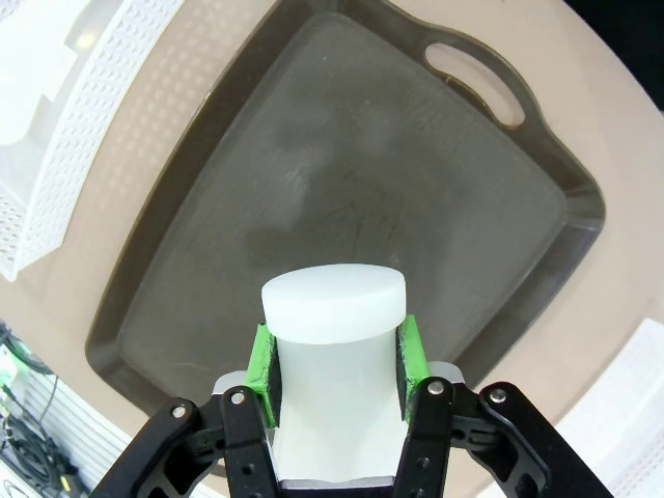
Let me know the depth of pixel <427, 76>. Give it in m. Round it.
Approx. 0.24 metres.
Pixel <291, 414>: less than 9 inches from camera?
Yes.
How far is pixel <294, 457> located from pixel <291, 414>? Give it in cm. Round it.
Approx. 2 centimetres.
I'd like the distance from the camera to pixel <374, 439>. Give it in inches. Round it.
Approx. 5 inches.
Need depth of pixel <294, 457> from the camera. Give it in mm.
Approx. 130 millimetres.
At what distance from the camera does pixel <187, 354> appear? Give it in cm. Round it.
Approx. 31 centimetres.
